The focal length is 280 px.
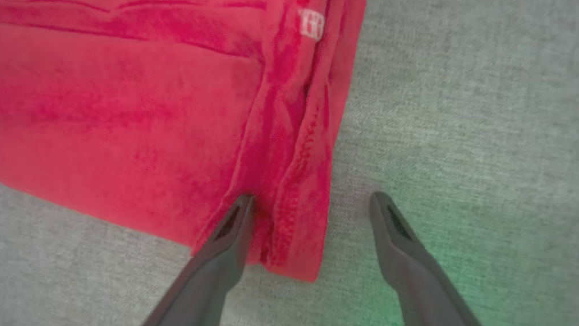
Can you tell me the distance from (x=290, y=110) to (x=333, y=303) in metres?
0.07

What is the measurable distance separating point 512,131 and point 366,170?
0.166ft

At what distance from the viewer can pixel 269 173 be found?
3.74 inches

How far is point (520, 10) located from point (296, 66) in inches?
3.17

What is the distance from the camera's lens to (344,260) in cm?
9.6

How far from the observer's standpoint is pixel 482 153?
0.293 ft

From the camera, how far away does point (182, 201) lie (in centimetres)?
10.3

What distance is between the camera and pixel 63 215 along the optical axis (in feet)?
0.37

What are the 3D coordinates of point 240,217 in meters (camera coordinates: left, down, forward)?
(0.014, 0.016, 0.086)

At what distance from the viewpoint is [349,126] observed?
9.5cm

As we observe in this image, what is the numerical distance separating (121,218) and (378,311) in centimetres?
9.9

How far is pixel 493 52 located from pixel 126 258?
151mm

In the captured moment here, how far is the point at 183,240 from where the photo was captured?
0.10 meters

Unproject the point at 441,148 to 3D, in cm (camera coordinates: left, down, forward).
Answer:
(-5.1, -0.5, 9.1)

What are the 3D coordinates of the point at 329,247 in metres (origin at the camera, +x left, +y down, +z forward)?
(-0.014, 0.029, 0.097)

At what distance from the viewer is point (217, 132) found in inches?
3.85

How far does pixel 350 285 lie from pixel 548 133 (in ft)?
0.28

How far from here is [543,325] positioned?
0.09 m
